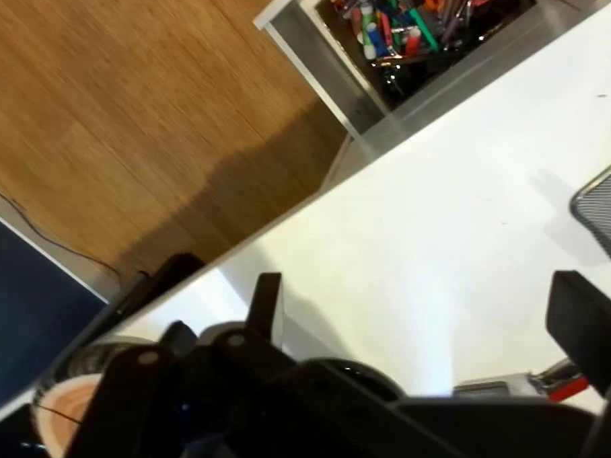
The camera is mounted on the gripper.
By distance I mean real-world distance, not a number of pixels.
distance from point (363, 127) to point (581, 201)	406 millimeters
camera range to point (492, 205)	488 millimeters
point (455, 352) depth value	597 millimeters
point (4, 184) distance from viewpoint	1718 millimeters
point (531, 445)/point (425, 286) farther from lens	point (425, 286)
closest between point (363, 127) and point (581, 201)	point (581, 201)
